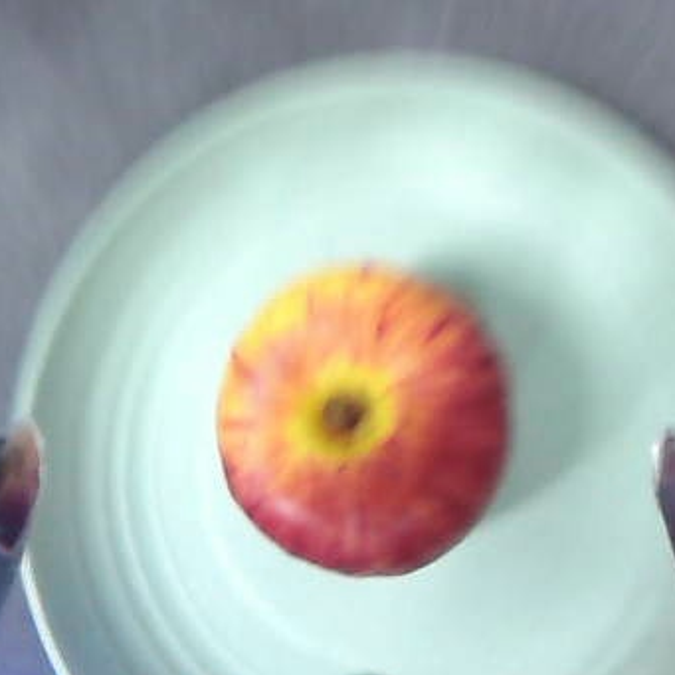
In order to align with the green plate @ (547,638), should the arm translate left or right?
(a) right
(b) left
(a) right
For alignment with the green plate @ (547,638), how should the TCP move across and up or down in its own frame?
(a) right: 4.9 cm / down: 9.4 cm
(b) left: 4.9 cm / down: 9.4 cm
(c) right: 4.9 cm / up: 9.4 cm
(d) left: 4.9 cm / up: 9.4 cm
(a) right: 4.9 cm / down: 9.4 cm
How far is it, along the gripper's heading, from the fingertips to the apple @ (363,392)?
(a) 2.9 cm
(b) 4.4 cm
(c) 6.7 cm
(b) 4.4 cm
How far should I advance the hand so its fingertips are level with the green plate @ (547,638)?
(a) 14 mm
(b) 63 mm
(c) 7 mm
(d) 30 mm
(b) 63 mm
